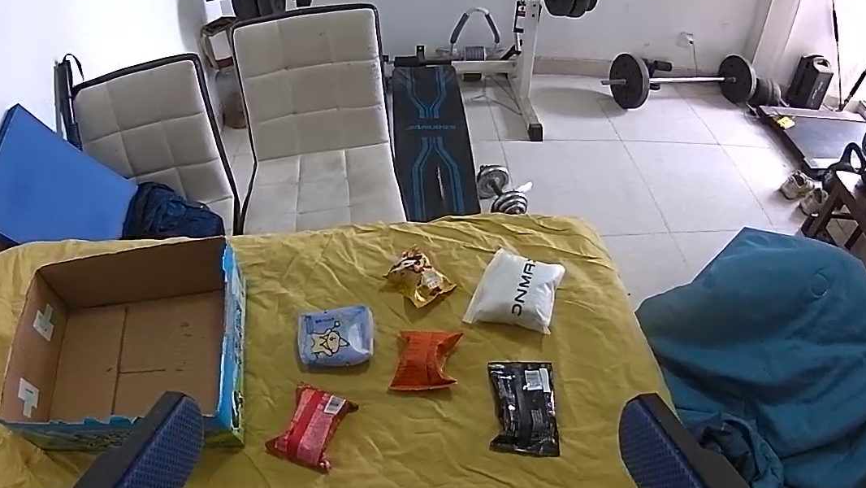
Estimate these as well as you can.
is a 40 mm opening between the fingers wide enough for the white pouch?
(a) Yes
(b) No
b
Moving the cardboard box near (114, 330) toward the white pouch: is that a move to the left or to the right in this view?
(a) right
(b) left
a
